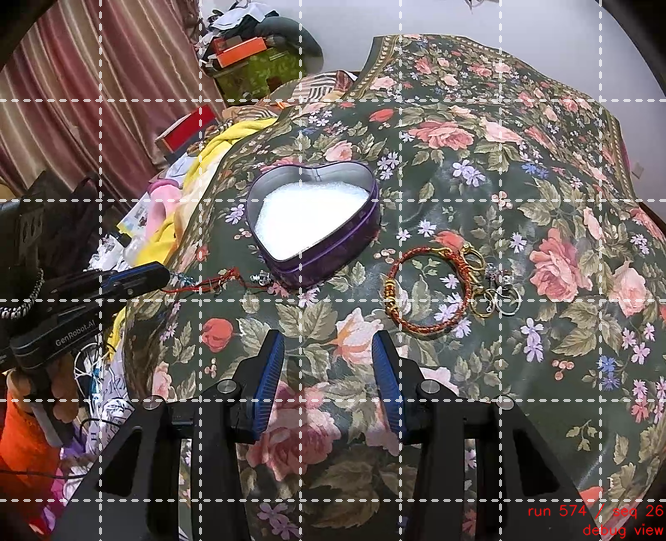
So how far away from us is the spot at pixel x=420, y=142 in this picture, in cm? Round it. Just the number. 20
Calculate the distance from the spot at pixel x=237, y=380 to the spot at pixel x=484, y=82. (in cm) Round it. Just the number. 71
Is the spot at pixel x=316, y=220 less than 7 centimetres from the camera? no
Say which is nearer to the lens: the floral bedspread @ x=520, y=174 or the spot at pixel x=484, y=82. floral bedspread @ x=520, y=174
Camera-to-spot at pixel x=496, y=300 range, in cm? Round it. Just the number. 14
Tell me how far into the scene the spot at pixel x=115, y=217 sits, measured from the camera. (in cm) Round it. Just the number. 126
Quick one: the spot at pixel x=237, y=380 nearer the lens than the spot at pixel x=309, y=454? yes
